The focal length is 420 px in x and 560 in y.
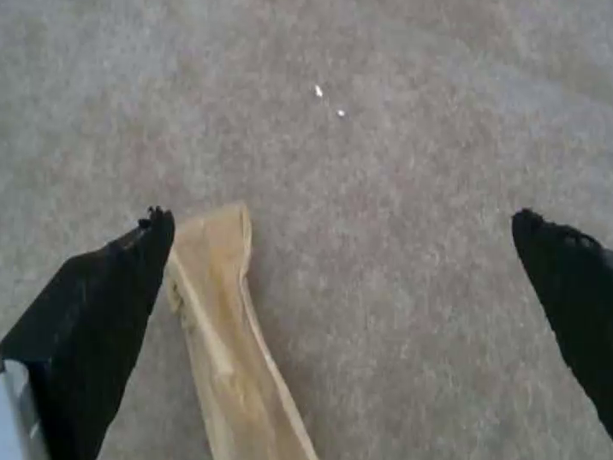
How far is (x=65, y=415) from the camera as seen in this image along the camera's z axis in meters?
0.07

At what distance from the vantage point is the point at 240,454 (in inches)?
8.80

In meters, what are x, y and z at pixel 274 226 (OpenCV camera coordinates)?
(-0.027, -0.002, 0.349)

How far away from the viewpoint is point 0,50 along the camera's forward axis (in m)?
0.42

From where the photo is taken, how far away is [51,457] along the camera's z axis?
0.07m

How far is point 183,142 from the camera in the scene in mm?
383

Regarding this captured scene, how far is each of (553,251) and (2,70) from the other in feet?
1.62

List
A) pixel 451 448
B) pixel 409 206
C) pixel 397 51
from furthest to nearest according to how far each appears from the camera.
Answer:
1. pixel 397 51
2. pixel 409 206
3. pixel 451 448

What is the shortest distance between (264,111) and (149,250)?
312mm

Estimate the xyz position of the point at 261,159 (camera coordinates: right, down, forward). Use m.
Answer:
(-0.041, -0.048, 0.378)

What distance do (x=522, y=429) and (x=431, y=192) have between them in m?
0.16

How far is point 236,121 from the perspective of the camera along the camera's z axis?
15.62 inches

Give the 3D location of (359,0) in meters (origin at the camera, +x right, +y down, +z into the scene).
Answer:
(0.062, -0.201, 0.483)

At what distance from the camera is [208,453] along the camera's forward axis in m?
0.27

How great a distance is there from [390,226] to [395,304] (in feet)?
0.18

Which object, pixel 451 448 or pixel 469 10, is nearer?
pixel 451 448

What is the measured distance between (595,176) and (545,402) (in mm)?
186

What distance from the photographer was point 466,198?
367 millimetres

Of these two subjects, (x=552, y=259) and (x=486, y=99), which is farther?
(x=486, y=99)

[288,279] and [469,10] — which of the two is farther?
[469,10]

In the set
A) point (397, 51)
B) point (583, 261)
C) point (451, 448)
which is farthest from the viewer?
point (397, 51)

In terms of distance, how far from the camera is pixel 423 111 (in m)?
0.41

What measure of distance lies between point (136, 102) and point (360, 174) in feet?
0.73
